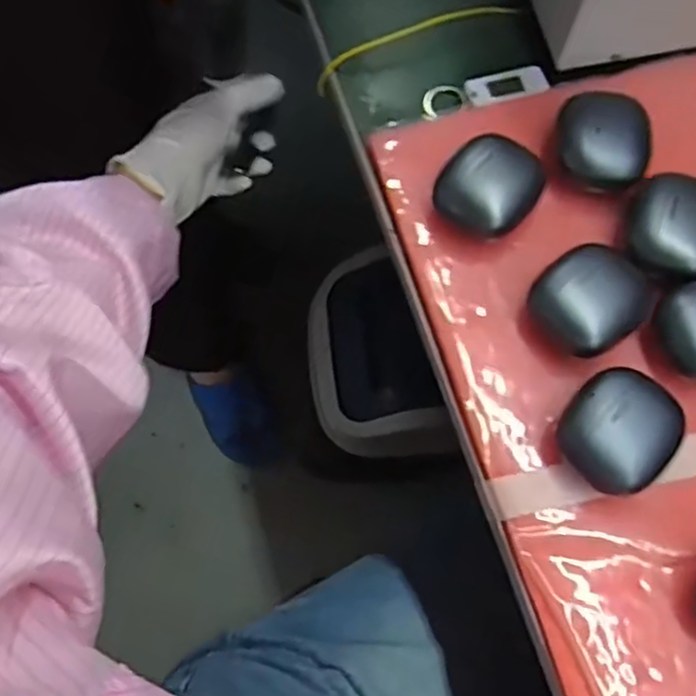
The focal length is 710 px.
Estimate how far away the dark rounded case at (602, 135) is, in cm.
38.0
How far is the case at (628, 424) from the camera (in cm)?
33.1
